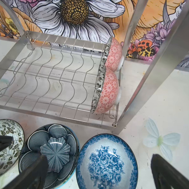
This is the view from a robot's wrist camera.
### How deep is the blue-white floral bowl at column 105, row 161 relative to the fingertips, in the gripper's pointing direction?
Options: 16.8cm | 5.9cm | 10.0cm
10.0cm

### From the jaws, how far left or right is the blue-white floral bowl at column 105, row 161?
Right 1.5cm.

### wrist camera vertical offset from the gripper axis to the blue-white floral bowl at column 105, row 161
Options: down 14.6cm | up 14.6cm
down 14.6cm

